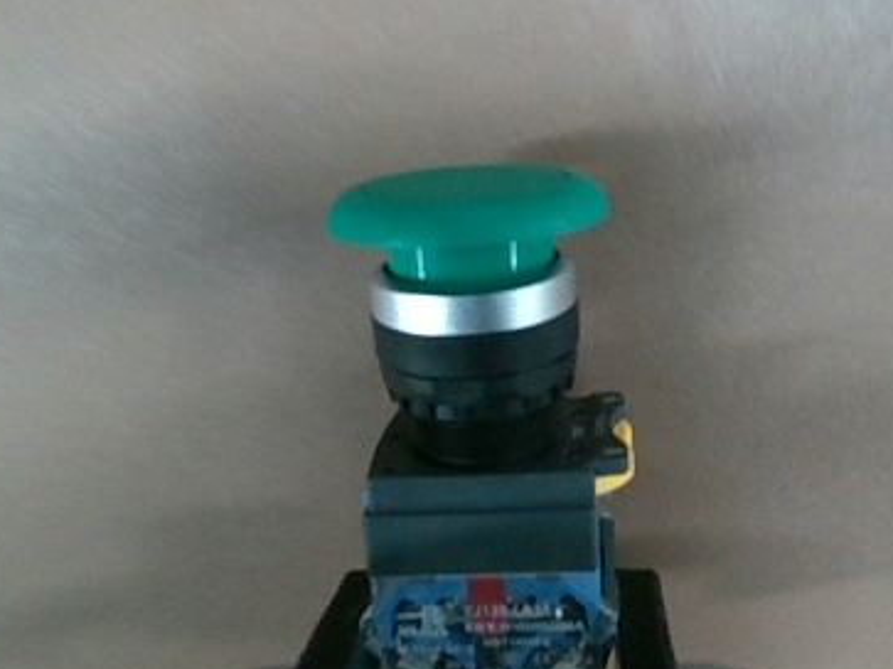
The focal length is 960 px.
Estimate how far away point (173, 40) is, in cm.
15.7
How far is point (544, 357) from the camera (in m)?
0.134
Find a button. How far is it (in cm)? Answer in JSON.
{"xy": [471, 229], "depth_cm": 12.5}
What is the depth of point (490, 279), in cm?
12.9
